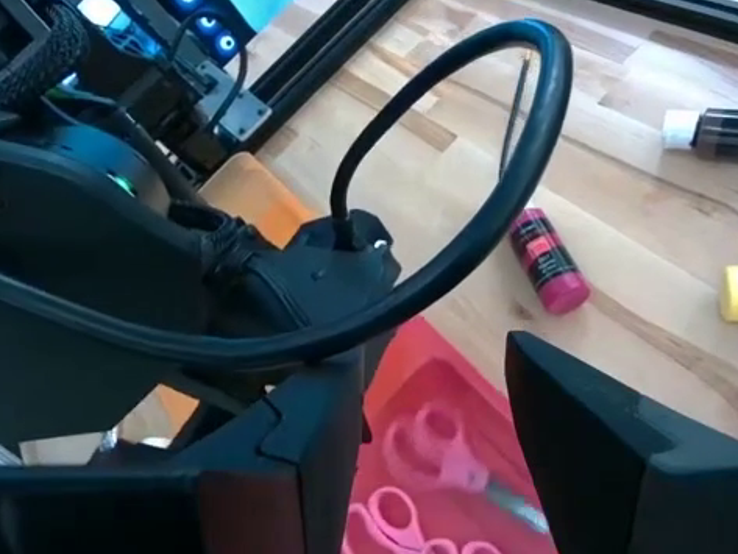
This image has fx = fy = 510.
**Tell me how far it is between the spot at (523, 395) and the pink bottle located at (548, 264). Measure in millimeters. Just the number.**
265

**Please compute the straight-line distance between the spot at (716, 145) and the spot at (60, 30). Measure in millimeters. Just the number.**
377

**What's the distance from my viewpoint to the spot at (325, 28), in millimeters? Just the number.**
608

**Guess how far the pink bottle located at (548, 264) is from the lens. Measure in millimeters. Just the number.**
342

**Say whether the spot at (523, 395) sits closer to the lens than the spot at (716, 145) does. Write 1 for yes and 0 for no.**
1

**Is distance camera to the spot at (642, 220) smaller than 220 mm? Write 1 for yes and 0 for no.**
0

